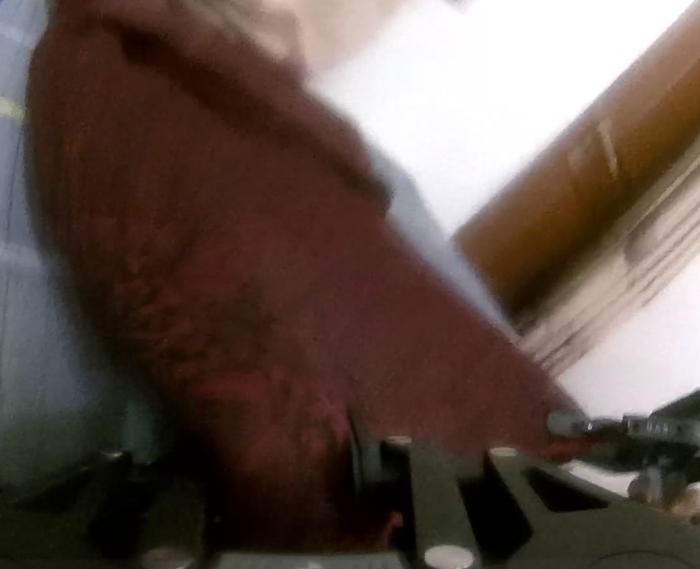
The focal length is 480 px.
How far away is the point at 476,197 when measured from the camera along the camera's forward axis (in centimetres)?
111.0

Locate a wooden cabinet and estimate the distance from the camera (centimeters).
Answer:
(635, 145), 119.2 centimeters

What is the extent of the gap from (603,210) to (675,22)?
63.9 cm

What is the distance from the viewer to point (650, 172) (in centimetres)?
131.4

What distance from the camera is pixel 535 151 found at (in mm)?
1072

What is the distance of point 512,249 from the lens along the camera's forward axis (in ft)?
4.279

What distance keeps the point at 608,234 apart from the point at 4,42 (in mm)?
1540

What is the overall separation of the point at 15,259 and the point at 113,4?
0.784ft

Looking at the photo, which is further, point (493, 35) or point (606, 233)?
point (606, 233)

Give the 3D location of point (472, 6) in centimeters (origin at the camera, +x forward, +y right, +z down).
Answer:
(73.7, 22.5, -49.3)

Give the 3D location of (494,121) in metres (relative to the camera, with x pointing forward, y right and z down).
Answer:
(0.962, 0.313, -0.349)

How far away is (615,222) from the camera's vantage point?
1358 millimetres

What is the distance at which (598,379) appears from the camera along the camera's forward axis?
164.9 centimetres

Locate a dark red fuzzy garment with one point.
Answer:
(198, 234)

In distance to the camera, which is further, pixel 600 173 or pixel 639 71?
pixel 600 173

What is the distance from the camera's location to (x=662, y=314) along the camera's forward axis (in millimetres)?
1515

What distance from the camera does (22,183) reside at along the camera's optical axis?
0.163 m

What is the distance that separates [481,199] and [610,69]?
476 millimetres
